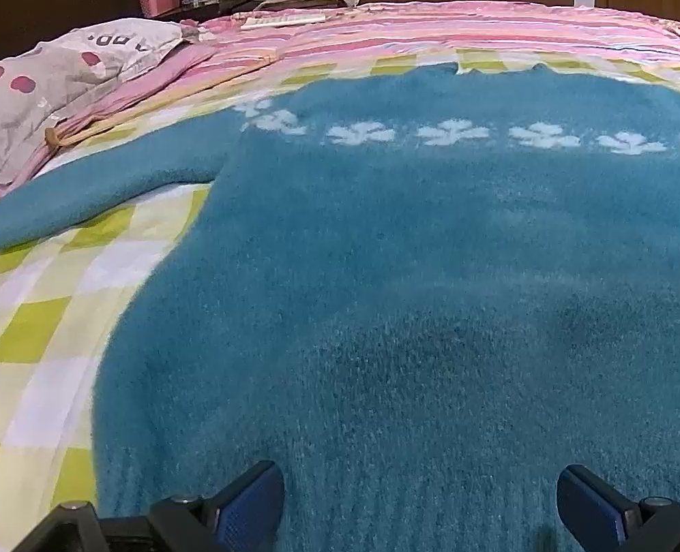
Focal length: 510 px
Seen from the camera, the spot at pixel (633, 520) lies at a depth of 8 cm.
In camera coordinates, the spot at pixel (86, 85) has a depth of 67 cm.
Of the pair the spot at pixel (555, 178) and the spot at pixel (670, 446), the one farther out is the spot at pixel (555, 178).
In the comparison between the spot at pixel (382, 527) and the spot at pixel (443, 218), the closer to the camera is the spot at pixel (382, 527).
In this image, the depth of the spot at pixel (618, 533) is roughly 8 cm.
The segment joining the spot at pixel (618, 533) and the spot at pixel (443, 218) has a length of 22 cm.
